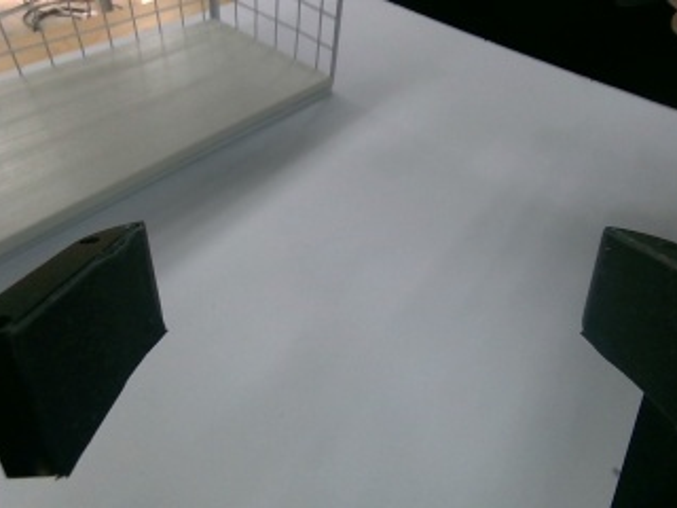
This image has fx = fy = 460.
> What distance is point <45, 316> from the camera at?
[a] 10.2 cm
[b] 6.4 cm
[b] 6.4 cm
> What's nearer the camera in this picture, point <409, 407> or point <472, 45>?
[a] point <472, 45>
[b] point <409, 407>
[b] point <409, 407>
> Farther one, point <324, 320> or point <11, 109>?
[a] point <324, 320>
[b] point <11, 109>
[b] point <11, 109>
